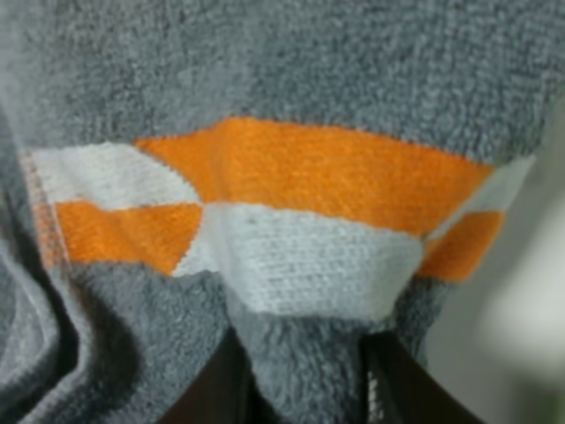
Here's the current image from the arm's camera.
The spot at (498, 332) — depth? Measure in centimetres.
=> 15.9 centimetres
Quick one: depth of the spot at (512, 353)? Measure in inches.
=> 6.3 inches
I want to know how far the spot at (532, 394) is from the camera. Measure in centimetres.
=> 16.1 centimetres
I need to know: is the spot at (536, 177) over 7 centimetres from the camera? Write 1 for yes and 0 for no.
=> 1
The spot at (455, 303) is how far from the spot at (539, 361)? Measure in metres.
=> 0.029 metres
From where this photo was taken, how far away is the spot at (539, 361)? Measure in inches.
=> 6.2 inches
